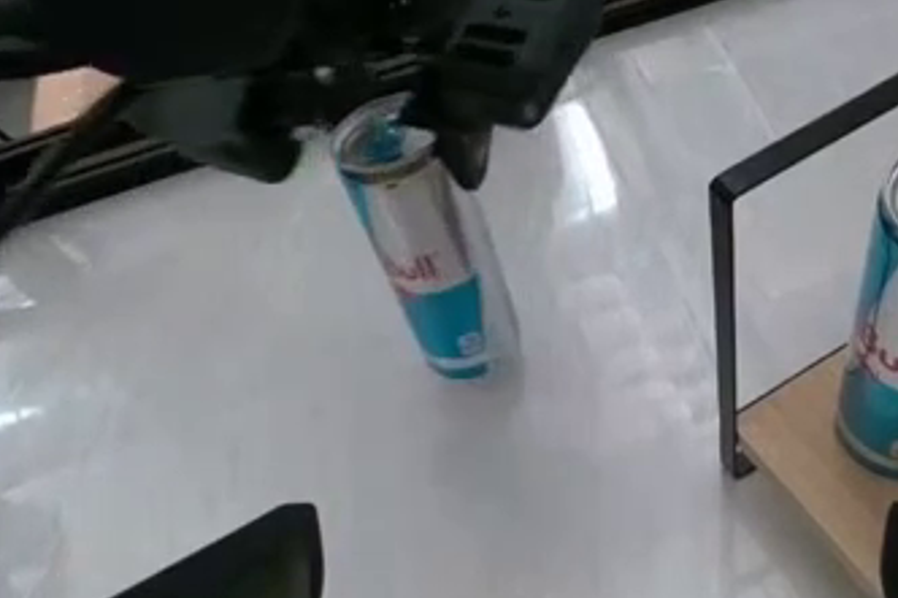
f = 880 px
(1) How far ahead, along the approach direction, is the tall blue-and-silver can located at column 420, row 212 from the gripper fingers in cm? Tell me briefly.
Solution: 27.2 centimetres.
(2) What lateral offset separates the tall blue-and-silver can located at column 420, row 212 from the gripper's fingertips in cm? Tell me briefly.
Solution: 5.1 centimetres left.
